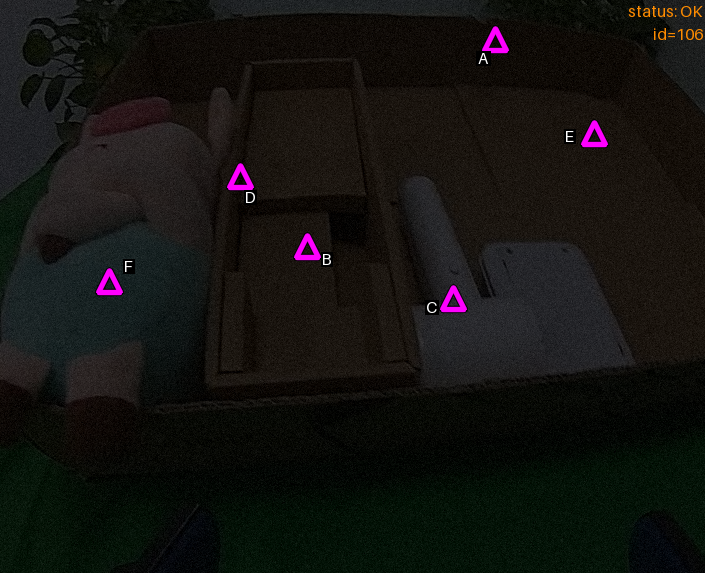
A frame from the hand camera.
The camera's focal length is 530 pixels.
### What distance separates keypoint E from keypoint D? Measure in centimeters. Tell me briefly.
Looks like 31 cm.

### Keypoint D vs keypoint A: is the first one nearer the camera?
yes

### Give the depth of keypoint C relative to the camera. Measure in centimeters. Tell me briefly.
25 cm.

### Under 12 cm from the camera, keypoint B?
no

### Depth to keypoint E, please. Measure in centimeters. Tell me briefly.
Around 43 cm.

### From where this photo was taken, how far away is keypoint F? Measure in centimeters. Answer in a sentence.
That's 18 cm.

